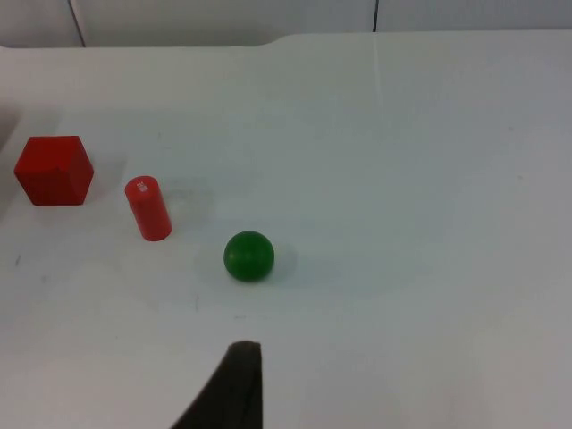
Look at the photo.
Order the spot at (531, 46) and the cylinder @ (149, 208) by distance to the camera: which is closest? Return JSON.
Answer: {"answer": "cylinder @ (149, 208)"}
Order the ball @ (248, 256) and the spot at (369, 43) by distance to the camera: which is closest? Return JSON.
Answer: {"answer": "ball @ (248, 256)"}
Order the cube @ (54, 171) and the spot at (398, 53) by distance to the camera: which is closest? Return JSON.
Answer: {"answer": "cube @ (54, 171)"}
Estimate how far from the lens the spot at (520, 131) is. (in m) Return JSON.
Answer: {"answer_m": 0.597}
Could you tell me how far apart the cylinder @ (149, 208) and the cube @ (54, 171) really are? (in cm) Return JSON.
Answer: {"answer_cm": 10.6}
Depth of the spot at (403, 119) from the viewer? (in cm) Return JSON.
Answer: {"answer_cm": 61.7}
